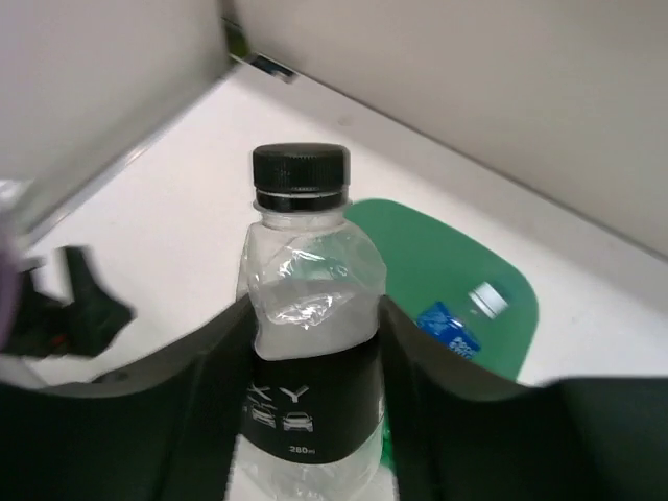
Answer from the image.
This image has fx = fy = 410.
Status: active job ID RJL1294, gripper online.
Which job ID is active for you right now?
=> RJL1294
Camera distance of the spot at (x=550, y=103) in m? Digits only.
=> 0.548
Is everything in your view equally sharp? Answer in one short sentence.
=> No, the dark object at the left edge is blurry, while the bottle in the centre is clearer.
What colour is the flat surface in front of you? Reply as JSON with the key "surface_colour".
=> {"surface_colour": "white"}
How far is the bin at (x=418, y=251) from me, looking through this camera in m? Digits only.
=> 0.422
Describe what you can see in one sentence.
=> A clear bottle with a black cap and black label is between my black gripper fingers, with a green container holding a blue-labelled item behind it.
